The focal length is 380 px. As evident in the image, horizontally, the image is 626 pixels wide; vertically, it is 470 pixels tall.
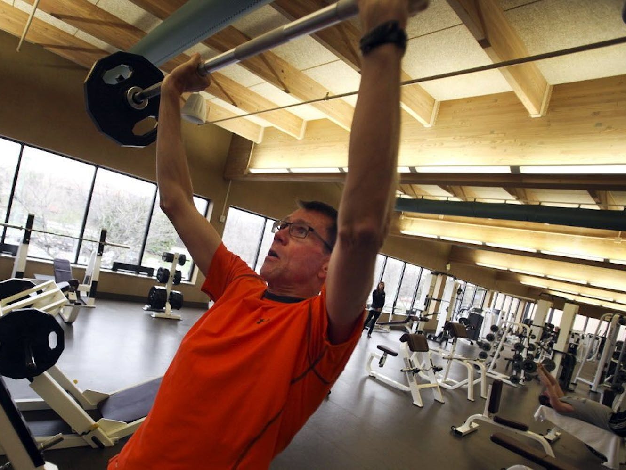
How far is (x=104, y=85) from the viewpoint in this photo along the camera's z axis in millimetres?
1118

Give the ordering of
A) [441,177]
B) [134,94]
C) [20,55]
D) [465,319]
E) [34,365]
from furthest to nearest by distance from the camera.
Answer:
[465,319], [20,55], [441,177], [34,365], [134,94]

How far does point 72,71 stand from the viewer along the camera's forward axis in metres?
5.23

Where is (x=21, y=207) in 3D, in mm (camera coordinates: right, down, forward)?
(-3881, -371, 5094)

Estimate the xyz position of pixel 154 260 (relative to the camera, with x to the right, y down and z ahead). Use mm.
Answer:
(-2724, 445, 6529)

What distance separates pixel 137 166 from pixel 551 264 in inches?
383

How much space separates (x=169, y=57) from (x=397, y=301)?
31.7 feet

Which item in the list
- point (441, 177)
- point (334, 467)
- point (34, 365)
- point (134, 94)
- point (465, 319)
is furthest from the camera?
point (465, 319)

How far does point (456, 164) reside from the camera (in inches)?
139

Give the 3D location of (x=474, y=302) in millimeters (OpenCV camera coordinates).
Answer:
(6363, 2667, 14695)

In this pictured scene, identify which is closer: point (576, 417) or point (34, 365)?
point (34, 365)

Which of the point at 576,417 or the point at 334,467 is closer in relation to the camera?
the point at 334,467

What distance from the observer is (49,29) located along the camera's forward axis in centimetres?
436

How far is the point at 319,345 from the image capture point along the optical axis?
674 millimetres

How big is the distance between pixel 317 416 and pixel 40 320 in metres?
2.31

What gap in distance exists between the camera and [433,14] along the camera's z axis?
2479mm

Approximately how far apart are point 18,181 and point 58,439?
14.3ft

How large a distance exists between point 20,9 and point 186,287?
14.6 ft

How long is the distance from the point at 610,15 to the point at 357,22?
1.54m

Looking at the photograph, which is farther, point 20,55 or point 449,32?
point 20,55

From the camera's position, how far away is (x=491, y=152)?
3.31m

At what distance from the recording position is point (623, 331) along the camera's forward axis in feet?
62.0

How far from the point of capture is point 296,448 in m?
2.68
